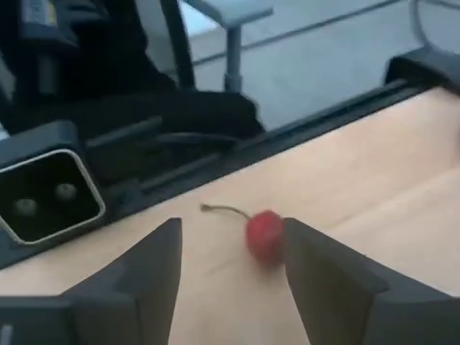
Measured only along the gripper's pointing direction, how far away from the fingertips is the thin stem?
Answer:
Around 2.2 inches to go.
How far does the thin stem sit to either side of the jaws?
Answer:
Maybe 0.5 inches to the left.
